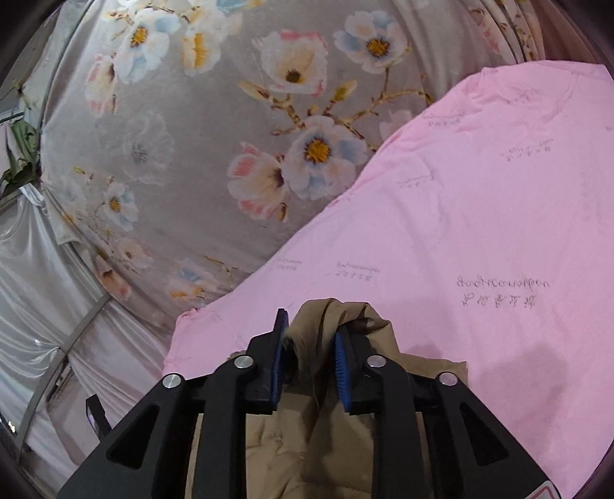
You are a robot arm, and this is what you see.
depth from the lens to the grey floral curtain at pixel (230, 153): 20.6in.
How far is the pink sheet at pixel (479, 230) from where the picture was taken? 8.8in.
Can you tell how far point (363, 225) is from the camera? 17.5in.
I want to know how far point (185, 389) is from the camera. 2.5in.
